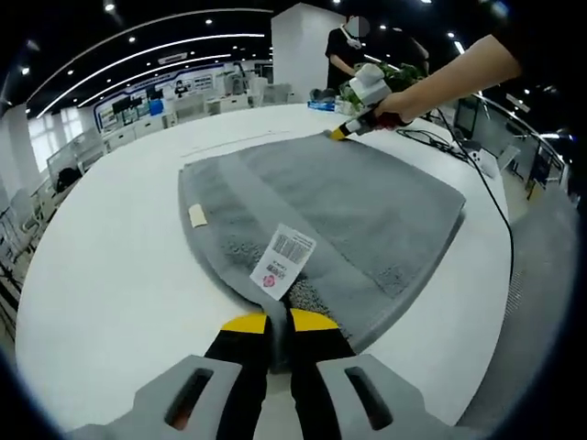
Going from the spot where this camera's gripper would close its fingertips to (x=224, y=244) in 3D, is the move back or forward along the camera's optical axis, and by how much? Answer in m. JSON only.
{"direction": "forward", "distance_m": 0.030}

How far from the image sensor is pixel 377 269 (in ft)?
0.444

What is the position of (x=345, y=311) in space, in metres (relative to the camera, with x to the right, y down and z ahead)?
(0.036, 0.056, 0.110)

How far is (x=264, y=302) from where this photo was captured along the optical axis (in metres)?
0.116

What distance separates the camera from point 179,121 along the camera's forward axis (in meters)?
2.035

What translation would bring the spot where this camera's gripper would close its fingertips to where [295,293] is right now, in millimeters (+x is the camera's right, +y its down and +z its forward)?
(8, -4, -4)

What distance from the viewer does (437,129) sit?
0.905 meters

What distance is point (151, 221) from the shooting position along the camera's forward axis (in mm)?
203

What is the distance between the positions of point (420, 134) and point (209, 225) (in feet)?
2.879

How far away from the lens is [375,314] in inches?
4.22

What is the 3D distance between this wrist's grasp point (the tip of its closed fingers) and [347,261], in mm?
55

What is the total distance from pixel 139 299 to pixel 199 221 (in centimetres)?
9.9

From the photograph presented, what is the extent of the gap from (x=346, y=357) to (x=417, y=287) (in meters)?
0.102

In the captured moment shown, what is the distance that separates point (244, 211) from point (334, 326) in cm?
13.8

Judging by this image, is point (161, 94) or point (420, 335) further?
point (161, 94)

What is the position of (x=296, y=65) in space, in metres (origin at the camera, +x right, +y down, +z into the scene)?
(0.158, -2.747, 2.578)

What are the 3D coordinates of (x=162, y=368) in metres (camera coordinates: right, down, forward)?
(-0.085, 0.099, 0.083)

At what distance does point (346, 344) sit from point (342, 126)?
1.309ft

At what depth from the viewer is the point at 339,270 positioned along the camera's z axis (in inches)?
5.31

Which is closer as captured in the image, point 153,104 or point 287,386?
point 287,386

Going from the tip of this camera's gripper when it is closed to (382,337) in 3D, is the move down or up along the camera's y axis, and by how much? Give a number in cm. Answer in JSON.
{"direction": "down", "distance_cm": 2.6}

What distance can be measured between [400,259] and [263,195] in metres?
0.152

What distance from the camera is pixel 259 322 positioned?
9.3 cm

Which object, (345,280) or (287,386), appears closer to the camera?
(287,386)

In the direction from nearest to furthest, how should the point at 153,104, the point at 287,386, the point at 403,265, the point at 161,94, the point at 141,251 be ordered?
the point at 287,386 → the point at 403,265 → the point at 141,251 → the point at 153,104 → the point at 161,94

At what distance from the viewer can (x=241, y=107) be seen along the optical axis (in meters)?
2.319

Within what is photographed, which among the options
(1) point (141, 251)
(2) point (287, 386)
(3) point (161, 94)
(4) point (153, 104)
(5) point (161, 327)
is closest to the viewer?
(2) point (287, 386)
